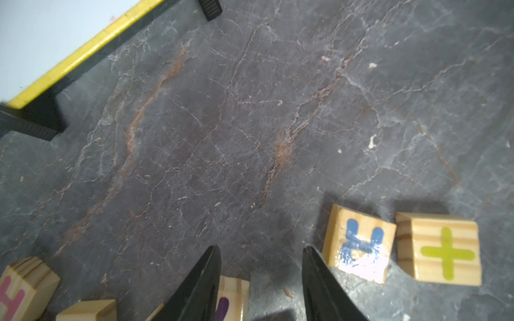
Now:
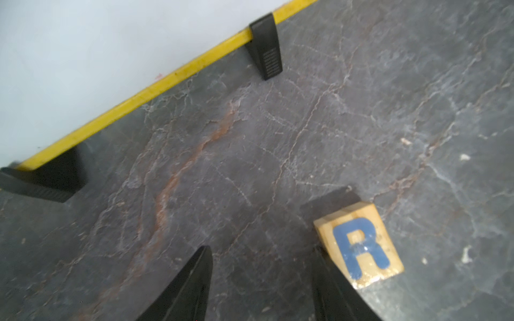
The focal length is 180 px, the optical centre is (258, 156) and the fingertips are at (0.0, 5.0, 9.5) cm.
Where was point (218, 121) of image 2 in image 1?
[172, 61]
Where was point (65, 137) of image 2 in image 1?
[41, 77]
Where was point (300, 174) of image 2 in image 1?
[241, 95]
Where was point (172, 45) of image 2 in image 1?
out of view
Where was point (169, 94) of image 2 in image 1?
[130, 43]
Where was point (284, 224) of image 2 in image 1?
[229, 137]
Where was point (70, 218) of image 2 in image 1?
[57, 155]
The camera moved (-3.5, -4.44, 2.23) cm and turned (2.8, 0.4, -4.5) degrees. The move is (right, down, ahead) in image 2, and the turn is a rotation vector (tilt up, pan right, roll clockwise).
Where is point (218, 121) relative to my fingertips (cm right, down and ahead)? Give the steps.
Match in image 1: (172, 61)
Lens distortion: small, but non-square pixels can throw off triangulation
Depth by eye ≈ 11.7 cm
Right of the camera ≈ -2.6 cm
Down from the camera ≈ -2.1 cm
Offset = (right, down, depth) − fingertips = (-2.6, -2.1, 11.7) − (0.0, 5.0, 9.5) = (-2.6, -7.1, 2.2) cm
Between the fingers? no
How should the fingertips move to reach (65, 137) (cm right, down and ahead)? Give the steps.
Match in image 1: (41, 77)
Lens distortion: small
Without the rotation = (41, 77) rotated by (-2.8, -0.4, 4.5) degrees = (49, 70)
Parallax in y = 70 − 137 = -67 px
Pixels from centre = 70 − 156 = -86 px
Depth = (focal length × move down − pixels from centre × move ahead) ÷ parallax = (180 × (-4.44) − (-86) × 2.23) ÷ (-67) = (-799.2 − (-191.78)) ÷ (-67) = -607.42 ÷ (-67) = 9.1 cm
Right of the camera = (x − centre x) × depth ÷ focal length = (65 − 258) × 9.1 ÷ 180 = -9.8 cm
Down from the camera = (y − centre y) × depth ÷ focal length = (137 − 156) × 9.1 ÷ 180 = -1.0 cm
Offset = (right, down, depth) − fingertips = (-9.8, -1.0, 9.1) − (0.0, 5.0, 9.5) = (-9.8, -6.0, -0.4) cm
Between the fingers? no
